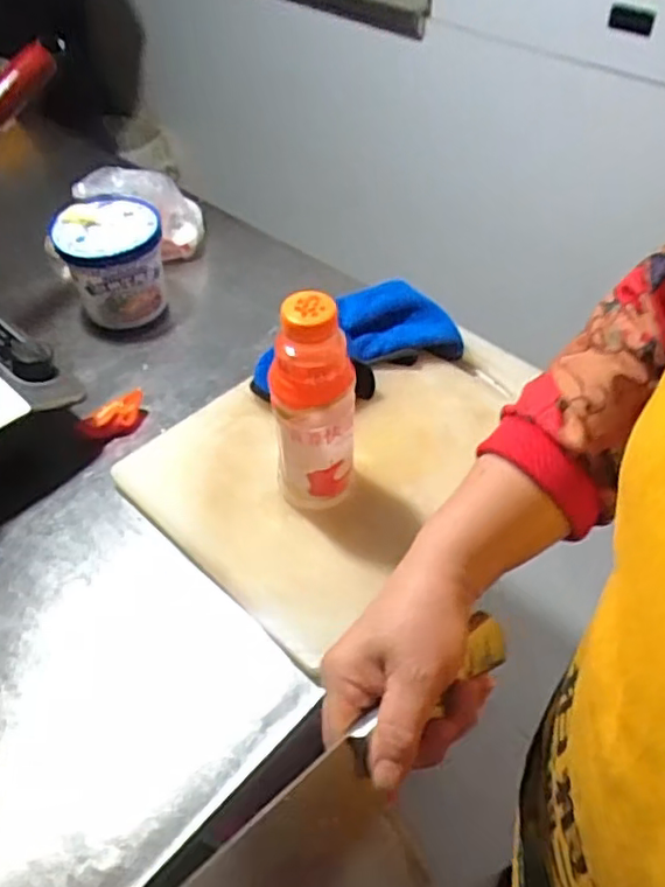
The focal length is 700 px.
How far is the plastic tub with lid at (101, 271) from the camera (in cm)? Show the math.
Opposite edges: (110, 195), (110, 331)
True size ≈ 15.6 cm
Size in pixels = 331 − 195 = 136 px
Depth = focal length × true size / size in pixels = 700 × 15.6 / 136 = 80.3 cm
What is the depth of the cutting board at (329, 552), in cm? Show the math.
Opposite edges: (501, 350), (282, 650)
True size ≈ 35.6 cm
Size in pixels = √((501 − 282)² + (650 − 350)²) = 371 px
Depth = focal length × true size / size in pixels = 700 × 35.6 / 371 = 67.2 cm
